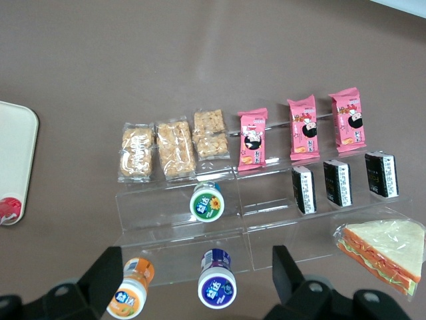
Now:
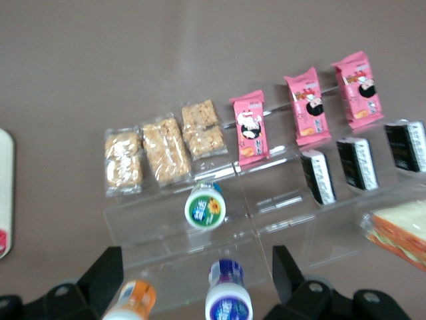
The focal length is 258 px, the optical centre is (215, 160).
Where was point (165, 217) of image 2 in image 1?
[166, 207]
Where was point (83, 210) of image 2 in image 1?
[93, 191]
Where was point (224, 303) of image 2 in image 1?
[214, 283]
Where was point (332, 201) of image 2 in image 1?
[313, 211]
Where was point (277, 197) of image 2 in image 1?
[267, 202]
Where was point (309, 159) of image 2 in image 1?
[299, 174]
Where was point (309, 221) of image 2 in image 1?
[292, 225]
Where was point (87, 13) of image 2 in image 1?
[121, 16]
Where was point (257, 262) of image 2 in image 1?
[241, 256]
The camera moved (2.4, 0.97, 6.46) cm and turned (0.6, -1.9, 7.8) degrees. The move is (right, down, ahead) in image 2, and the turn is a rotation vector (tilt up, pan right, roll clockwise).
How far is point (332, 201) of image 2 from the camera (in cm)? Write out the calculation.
Match in image 1: (313, 211)
Lens distortion: small
Corrected for the turn = (313, 211) rotated by (-0.6, 1.9, -7.8) degrees = (329, 200)
Shift in x = 329 - 332 = -3 px, too small to triangulate
Estimated depth ~ 37.2 cm
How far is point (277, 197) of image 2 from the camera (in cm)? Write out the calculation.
Match in image 1: (267, 202)
Lens distortion: small
Corrected for the turn = (267, 202) rotated by (-0.6, 1.9, -7.8) degrees = (282, 197)
Shift in x = 282 - 277 = 5 px, too small to triangulate
Estimated depth ~ 51.4 cm
